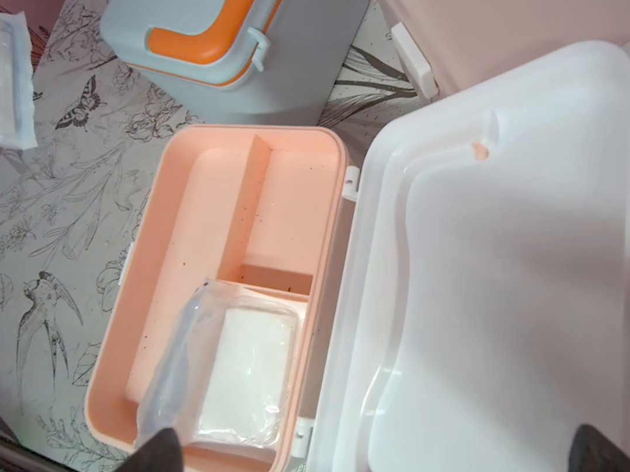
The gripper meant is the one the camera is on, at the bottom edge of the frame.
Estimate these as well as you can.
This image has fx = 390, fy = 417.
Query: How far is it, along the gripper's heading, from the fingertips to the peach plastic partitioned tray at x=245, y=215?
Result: 0.203 m.
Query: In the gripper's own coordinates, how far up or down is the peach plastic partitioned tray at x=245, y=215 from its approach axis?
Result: 0.034 m down.
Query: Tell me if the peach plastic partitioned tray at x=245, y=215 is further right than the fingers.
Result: No.
